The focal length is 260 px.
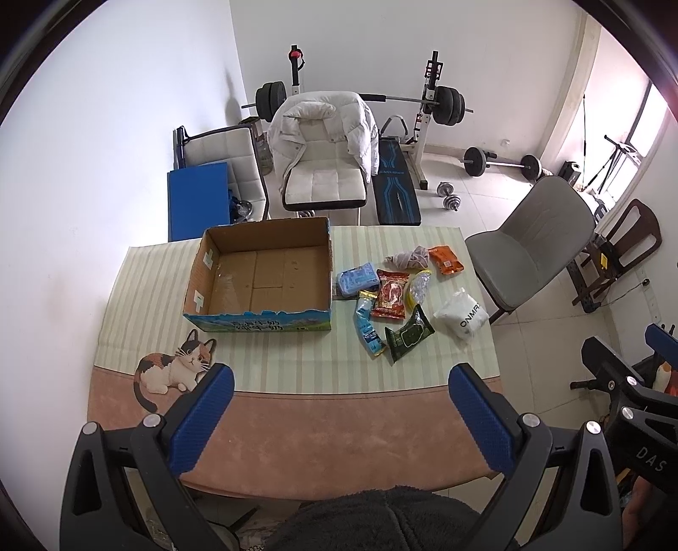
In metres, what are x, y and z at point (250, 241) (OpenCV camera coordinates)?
(-0.248, -0.128, 0.673)

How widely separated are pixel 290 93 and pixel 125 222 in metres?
1.55

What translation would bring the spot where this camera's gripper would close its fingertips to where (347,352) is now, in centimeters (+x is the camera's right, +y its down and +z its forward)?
(1.5, 11.1, 44.5)

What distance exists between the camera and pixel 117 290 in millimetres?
657

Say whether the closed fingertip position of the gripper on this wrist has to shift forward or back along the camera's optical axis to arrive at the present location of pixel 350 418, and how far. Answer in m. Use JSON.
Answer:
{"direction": "forward", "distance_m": 0.372}

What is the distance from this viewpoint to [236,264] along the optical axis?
68.3 centimetres

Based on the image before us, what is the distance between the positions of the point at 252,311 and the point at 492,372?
61.4 cm

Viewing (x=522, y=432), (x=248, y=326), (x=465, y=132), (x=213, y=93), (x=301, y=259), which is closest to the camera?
(x=522, y=432)

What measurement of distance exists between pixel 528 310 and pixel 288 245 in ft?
5.13

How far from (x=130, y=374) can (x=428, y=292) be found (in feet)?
2.83

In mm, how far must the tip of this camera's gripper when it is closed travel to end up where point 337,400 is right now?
442

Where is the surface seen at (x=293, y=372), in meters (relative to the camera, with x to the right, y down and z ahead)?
(-0.106, 0.188, 0.553)

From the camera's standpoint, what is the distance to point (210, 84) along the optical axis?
110.1 centimetres

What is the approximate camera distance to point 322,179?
4.385ft

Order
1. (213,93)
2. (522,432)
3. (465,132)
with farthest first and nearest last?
(465,132) → (213,93) → (522,432)

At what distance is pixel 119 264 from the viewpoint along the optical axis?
27.23 inches

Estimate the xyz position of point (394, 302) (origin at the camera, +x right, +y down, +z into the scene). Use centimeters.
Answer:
(12.8, 3.4, 61.1)

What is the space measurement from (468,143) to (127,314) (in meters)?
2.90

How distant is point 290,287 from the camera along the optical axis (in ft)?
2.13

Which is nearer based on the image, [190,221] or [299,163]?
[190,221]

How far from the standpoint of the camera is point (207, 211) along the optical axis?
41.65 inches

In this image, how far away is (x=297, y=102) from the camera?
112.1cm

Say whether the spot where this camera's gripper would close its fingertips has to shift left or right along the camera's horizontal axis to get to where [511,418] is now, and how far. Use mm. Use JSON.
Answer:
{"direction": "right", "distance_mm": 61}

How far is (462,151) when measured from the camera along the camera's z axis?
85.57 inches

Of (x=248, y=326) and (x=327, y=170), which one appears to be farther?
(x=327, y=170)

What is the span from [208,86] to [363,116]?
995mm

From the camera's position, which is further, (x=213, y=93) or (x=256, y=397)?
(x=213, y=93)
